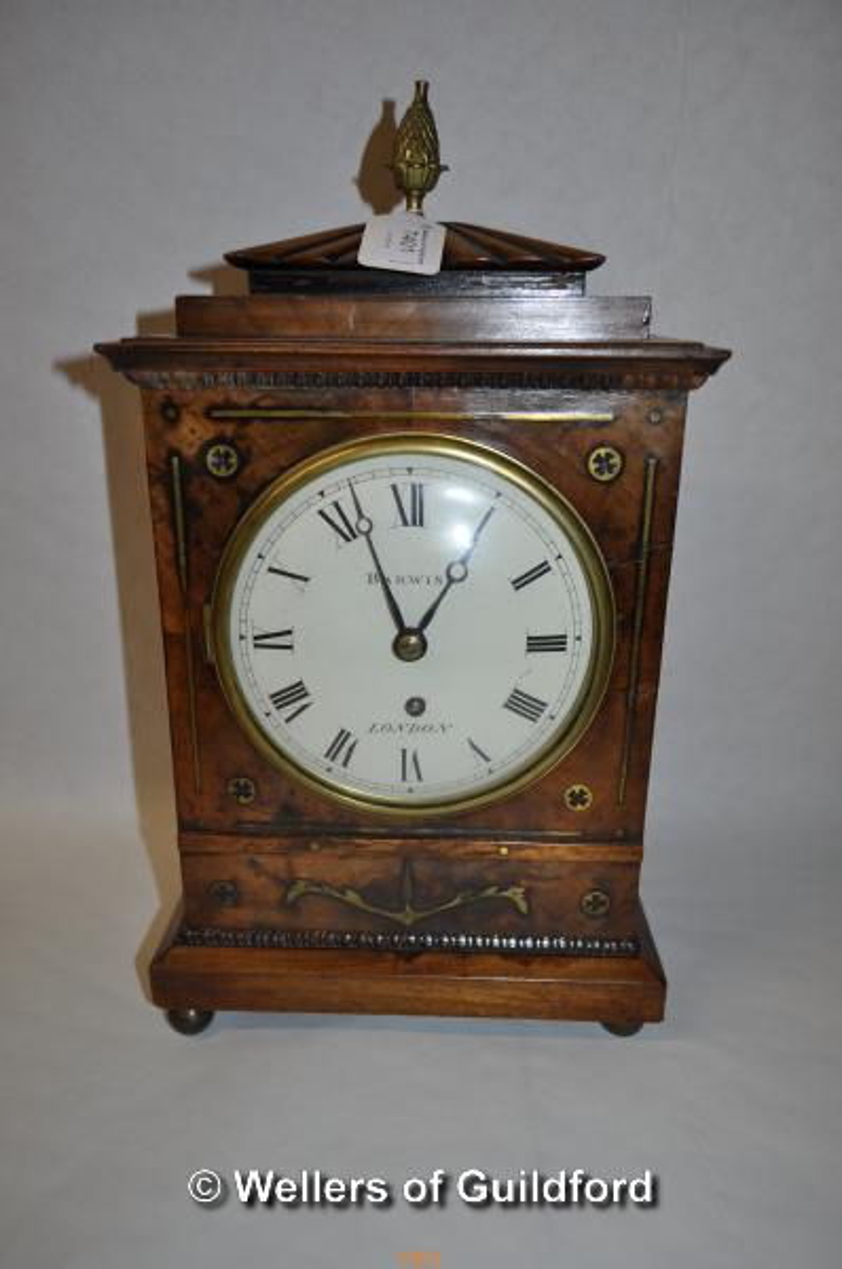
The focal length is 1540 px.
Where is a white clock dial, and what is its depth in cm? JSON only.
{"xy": [413, 622], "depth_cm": 79.0}
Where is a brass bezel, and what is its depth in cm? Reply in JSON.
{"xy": [500, 470], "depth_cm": 76.4}
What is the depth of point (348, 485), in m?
0.771
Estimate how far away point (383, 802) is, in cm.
82.6
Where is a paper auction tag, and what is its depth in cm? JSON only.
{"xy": [403, 244], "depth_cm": 77.3}
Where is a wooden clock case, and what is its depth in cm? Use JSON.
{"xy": [307, 847], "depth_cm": 83.5}
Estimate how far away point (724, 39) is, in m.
0.938
